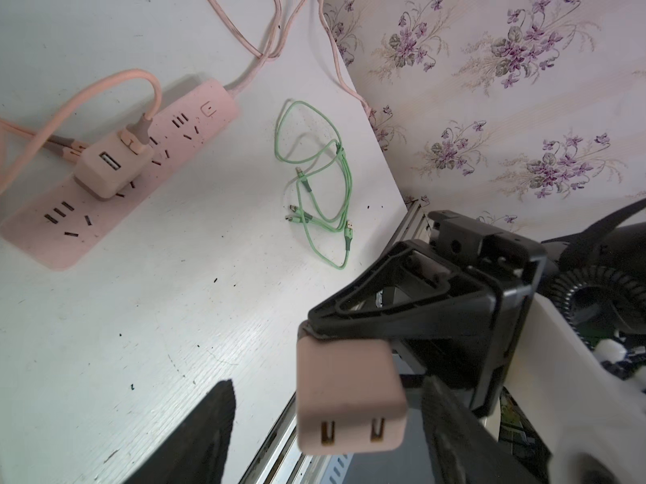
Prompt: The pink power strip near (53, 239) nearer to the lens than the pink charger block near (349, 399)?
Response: No.

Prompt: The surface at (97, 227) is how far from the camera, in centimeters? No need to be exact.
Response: 21

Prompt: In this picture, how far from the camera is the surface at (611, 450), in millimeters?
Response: 93

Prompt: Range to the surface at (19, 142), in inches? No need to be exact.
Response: 8

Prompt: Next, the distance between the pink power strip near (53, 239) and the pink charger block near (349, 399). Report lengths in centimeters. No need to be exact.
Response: 23

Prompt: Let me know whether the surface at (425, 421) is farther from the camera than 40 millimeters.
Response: Yes.

